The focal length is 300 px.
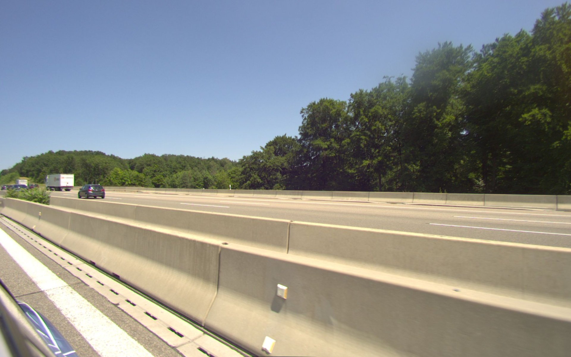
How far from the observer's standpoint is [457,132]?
40823 millimetres

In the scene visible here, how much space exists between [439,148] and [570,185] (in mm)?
14263

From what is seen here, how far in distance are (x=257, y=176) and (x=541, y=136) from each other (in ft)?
158

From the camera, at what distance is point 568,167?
1186 inches

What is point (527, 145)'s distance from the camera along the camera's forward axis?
34462mm

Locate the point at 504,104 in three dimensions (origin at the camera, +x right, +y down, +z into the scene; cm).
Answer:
(2817, -894, 3737)

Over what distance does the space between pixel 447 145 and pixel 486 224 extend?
35984 millimetres

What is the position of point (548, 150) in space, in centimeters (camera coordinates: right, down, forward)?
(3110, -311, 3448)

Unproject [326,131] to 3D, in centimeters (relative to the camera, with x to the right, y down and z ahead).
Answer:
(958, -959, 6315)

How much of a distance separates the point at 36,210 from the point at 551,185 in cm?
4638

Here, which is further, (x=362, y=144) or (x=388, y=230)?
(x=362, y=144)

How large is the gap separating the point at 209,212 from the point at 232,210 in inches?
56.4

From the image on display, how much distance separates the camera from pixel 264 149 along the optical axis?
7033cm

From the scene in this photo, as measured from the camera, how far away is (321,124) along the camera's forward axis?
197 feet

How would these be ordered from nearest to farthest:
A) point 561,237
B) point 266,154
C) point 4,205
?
point 561,237 < point 4,205 < point 266,154

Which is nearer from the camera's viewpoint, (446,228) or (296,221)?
(446,228)

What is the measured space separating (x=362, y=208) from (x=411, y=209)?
262cm

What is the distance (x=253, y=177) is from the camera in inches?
2662

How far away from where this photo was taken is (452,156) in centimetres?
4115

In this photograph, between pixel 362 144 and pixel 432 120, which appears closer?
pixel 432 120

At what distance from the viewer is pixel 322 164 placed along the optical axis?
2441 inches

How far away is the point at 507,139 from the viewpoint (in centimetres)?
3964

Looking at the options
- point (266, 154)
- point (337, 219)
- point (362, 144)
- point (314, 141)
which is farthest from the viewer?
point (266, 154)
